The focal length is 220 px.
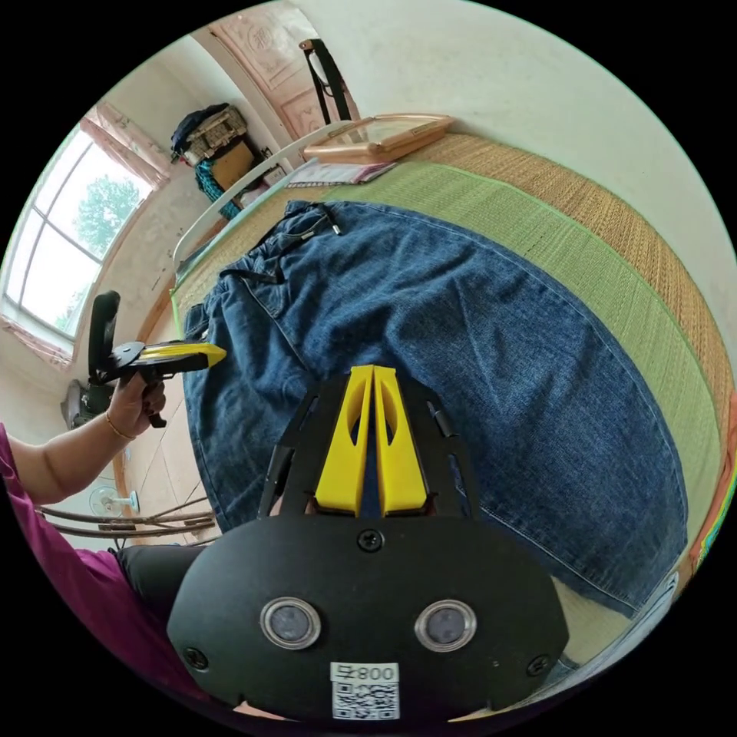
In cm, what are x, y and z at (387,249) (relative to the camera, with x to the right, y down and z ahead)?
(2.8, -22.7, 34.8)

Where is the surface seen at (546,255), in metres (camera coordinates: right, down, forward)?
(0.302, -0.209, 0.262)

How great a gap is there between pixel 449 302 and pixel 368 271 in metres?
0.158

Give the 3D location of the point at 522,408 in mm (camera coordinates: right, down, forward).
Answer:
(184, 39, 222)

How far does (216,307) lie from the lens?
0.395m

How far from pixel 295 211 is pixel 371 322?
0.415m

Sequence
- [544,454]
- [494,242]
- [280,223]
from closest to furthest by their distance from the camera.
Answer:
1. [544,454]
2. [494,242]
3. [280,223]

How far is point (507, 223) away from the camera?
0.297 meters

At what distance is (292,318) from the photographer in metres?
0.354

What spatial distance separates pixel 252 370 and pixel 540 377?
1.357 feet

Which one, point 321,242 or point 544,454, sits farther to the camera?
point 321,242

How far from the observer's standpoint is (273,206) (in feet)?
1.829

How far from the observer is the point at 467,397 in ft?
0.809

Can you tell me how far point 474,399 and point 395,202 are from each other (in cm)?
45.3

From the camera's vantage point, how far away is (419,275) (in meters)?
0.302

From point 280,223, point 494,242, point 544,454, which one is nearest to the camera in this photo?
point 544,454

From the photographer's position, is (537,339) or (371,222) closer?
(537,339)

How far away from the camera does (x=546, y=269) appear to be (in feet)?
0.844

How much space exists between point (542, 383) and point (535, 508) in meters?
0.156

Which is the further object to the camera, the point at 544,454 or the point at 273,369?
the point at 273,369

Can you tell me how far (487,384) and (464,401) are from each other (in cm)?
3.7

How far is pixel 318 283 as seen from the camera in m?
0.369

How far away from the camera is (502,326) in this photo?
0.848 ft
